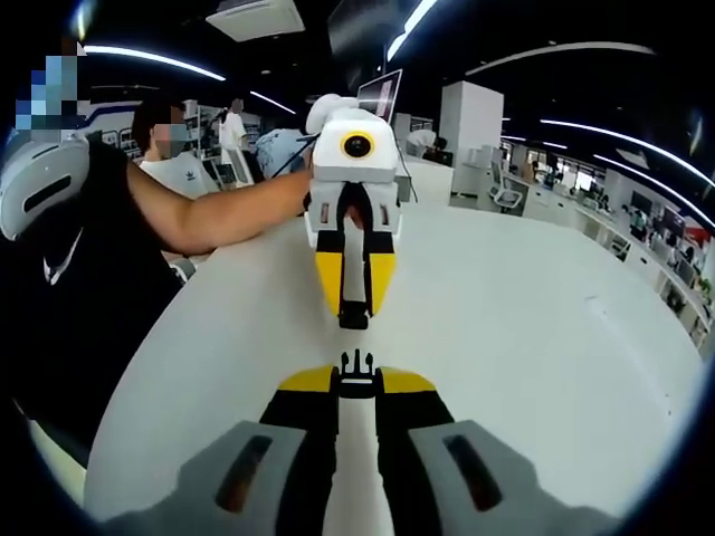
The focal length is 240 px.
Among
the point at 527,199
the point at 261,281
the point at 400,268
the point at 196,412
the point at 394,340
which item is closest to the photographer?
the point at 196,412

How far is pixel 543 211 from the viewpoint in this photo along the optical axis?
201.7 centimetres

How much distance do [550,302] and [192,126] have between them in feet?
18.977

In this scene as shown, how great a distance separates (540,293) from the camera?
0.259 m

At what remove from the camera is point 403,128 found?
4.938 metres

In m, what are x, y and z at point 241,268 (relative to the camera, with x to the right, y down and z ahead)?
(-0.147, 0.000, 0.281)

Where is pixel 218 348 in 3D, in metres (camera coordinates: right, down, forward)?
(-0.117, 0.068, 0.169)

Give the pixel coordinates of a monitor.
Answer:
(380,91)

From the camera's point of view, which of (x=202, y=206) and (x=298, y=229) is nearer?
(x=202, y=206)

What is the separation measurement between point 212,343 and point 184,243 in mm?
227

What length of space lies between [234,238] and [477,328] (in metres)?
0.342

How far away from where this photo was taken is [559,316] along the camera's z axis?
215mm

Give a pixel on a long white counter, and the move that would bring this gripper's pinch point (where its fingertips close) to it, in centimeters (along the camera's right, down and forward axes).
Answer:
[536,324], offset (19.2, 0.8, 7.9)

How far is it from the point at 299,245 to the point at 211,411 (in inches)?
10.30

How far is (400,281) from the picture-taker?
0.272 metres

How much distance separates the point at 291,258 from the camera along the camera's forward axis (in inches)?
12.16

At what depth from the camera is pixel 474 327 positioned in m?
0.207

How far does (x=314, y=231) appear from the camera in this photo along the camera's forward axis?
18.8cm

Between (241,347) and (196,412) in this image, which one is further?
(241,347)
